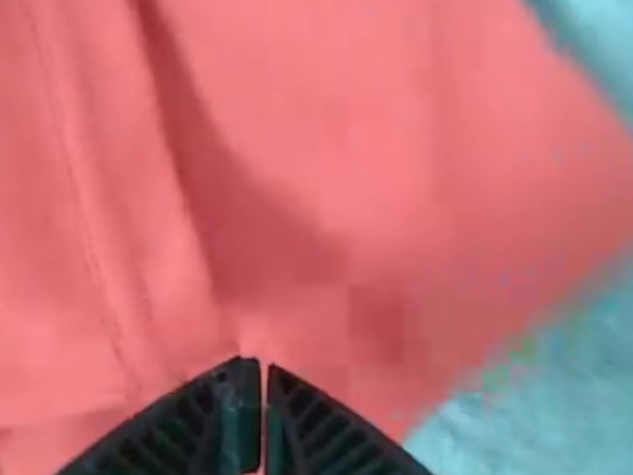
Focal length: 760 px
How far does the red shirt seen at (177,105) lie from the point of view of this shot?
0.152 m
How far does the surface at (546,145) lie from the point of view of this shot?
0.162 m
How far does the surface at (359,59) lie from the point of view of this shot?
0.151 m
How far does the surface at (561,130) lie from the point of view of this shot?
0.162 m
How far does the surface at (426,123) lie from the point of view of this shot?
0.156 m
